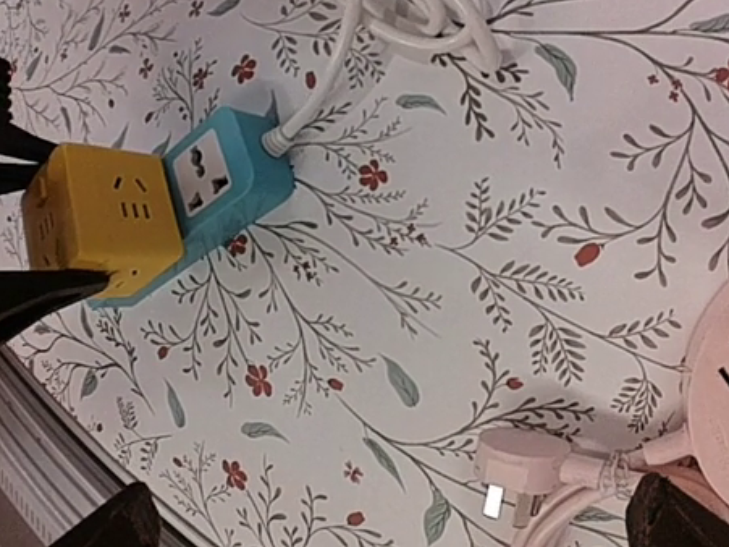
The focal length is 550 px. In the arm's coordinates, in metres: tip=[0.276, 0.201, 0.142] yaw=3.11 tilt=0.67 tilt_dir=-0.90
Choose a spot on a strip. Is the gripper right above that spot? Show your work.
Strip: pixel (220, 190)
Going straight down, the gripper lands at: (544, 379)
Error right in the picture ≈ -0.140 m
Error up in the picture ≈ 0.086 m
Picture right, in the arm's axes = (cos(yaw), sin(yaw)) = (cos(3.11), sin(3.11)) = (-1.000, 0.032)
Picture up, in the arm's axes = (-sin(yaw), cos(yaw)) = (-0.032, -1.000)
Move = error right × picture right + error up × picture up = -0.140 × (-1.000, 0.032) + 0.086 × (-0.032, -1.000) = (0.137, -0.090) m
Target = tip + move = (0.276, 0.201) + (0.137, -0.090) = (0.413, 0.111) m
Length of the move = √(0.137² + (-0.090)²) = 0.164 m
Lined up (within 0.02 m)? 0.164 ≥ 0.02, so no
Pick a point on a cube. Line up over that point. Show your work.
Cube: pixel (102, 222)
Going straight down, the gripper lands at: (544, 379)
Error right in the picture ≈ -0.171 m
Error up in the picture ≈ 0.070 m
Picture right, in the arm's axes = (cos(yaw), sin(yaw)) = (cos(3.11), sin(3.11)) = (-1.000, 0.032)
Picture up, in the arm's axes = (-sin(yaw), cos(yaw)) = (-0.032, -1.000)
Move = error right × picture right + error up × picture up = -0.171 × (-1.000, 0.032) + 0.070 × (-0.032, -1.000) = (0.169, -0.075) m
Target = tip + move = (0.276, 0.201) + (0.169, -0.075) = (0.445, 0.126) m
Length of the move = √(0.169² + (-0.075)²) = 0.185 m
Lined up to begin with (within 0.02 m)? 0.185 ≥ 0.02, so no
